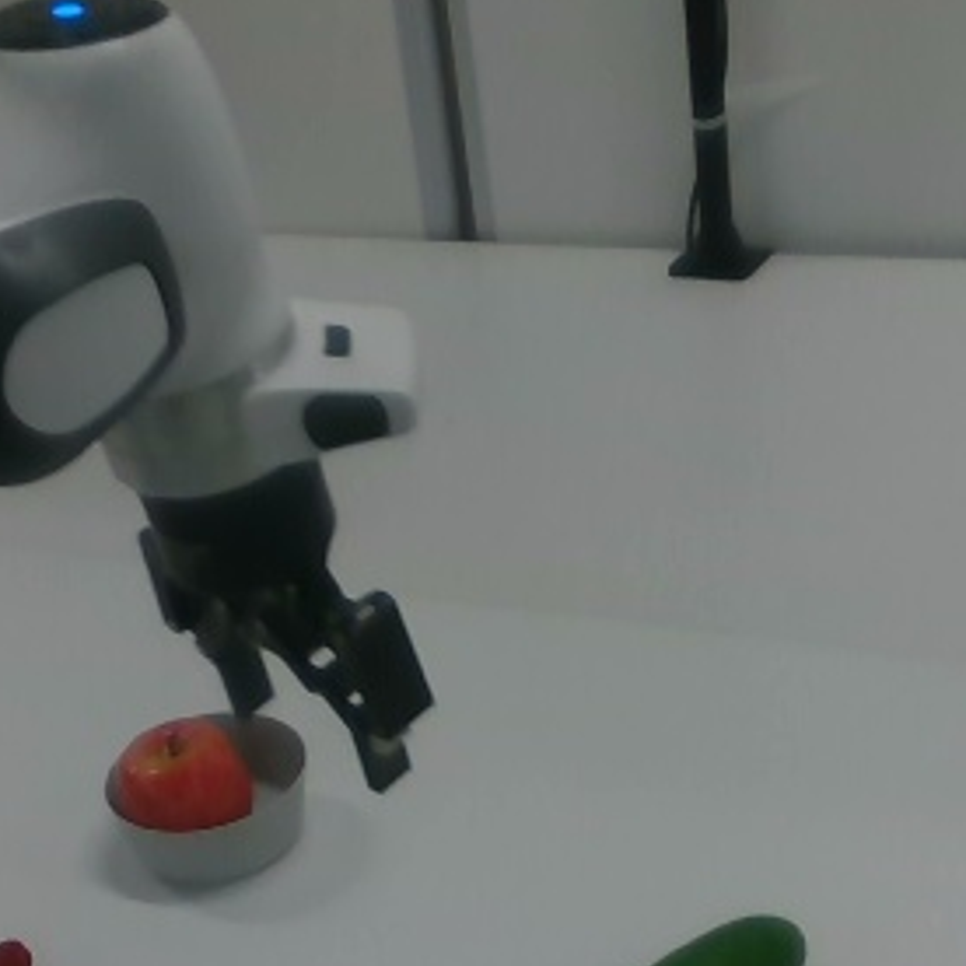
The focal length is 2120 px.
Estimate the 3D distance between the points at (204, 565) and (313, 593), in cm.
4.7
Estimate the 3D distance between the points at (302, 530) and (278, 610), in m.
0.045
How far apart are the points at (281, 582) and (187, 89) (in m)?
0.205
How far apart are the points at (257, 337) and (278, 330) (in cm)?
1.3
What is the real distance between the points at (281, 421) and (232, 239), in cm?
7.3
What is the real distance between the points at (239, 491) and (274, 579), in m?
0.041
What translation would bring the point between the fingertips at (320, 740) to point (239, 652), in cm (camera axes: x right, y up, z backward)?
-3.7, 3.9, -0.7
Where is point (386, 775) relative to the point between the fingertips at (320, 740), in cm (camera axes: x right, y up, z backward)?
3.1, -1.4, 4.5
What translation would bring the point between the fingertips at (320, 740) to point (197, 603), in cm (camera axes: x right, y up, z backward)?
-5.6, 6.2, -0.6
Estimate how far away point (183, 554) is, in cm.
84.8
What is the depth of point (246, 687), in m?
0.972
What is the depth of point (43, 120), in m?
0.706
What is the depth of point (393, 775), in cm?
91.0
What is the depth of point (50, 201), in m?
0.707
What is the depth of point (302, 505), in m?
0.844
